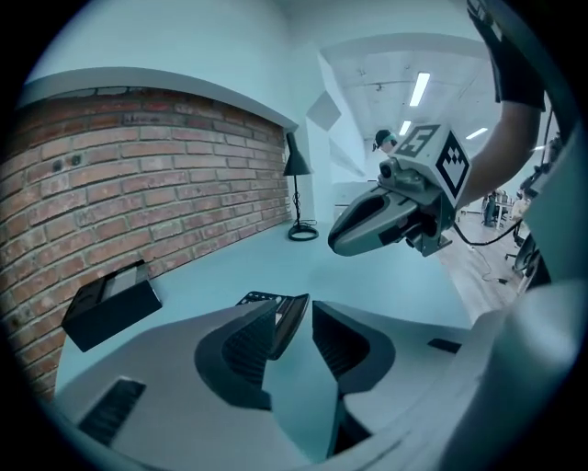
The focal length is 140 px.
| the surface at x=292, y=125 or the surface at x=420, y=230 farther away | the surface at x=292, y=125 |
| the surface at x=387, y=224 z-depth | 12.1 cm |
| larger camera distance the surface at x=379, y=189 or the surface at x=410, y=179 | the surface at x=379, y=189 |
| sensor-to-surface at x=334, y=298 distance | 26.7 cm |
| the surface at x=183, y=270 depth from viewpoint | 39.6 cm |
